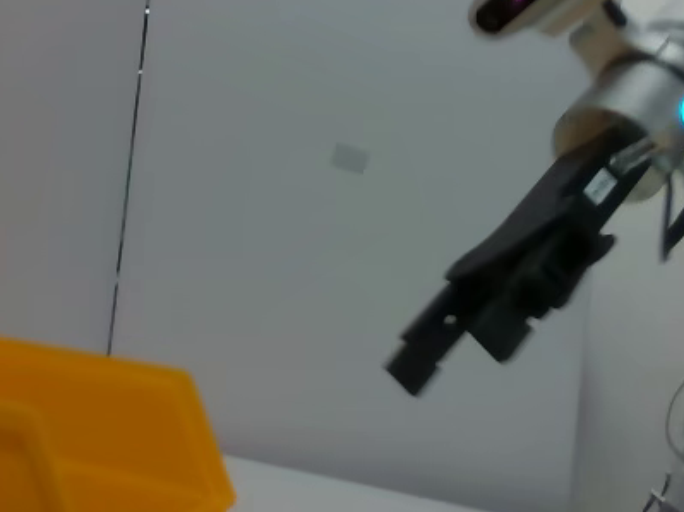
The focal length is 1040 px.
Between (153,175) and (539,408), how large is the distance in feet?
1.220

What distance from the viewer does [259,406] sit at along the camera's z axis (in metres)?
0.882

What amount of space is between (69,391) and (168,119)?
1.265 feet

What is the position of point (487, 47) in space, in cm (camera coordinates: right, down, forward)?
(11.7, -16.9, 84.3)

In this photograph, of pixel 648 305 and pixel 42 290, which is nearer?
pixel 42 290

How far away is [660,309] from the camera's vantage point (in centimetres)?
237.8

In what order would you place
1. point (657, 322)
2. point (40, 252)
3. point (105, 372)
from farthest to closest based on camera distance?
point (657, 322)
point (40, 252)
point (105, 372)

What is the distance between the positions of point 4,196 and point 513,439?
0.436 m

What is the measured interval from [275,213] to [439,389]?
0.647ft

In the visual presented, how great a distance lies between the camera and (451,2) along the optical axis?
847 mm

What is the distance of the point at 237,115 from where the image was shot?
0.877 m

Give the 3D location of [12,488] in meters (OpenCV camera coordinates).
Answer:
(-0.136, 0.096, 0.430)

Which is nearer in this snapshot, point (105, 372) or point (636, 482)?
point (105, 372)

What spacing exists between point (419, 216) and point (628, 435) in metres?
1.681

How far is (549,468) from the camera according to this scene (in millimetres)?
847

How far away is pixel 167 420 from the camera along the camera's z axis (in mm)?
539

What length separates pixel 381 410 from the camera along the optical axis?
86.5 centimetres

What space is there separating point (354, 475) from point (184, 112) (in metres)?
0.336

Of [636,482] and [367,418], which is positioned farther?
[636,482]

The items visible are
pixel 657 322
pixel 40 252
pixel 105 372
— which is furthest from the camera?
pixel 657 322

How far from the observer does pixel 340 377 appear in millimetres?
869

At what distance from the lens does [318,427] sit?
2.867ft

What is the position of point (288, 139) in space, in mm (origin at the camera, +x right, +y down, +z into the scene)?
(-44, -98, 871)
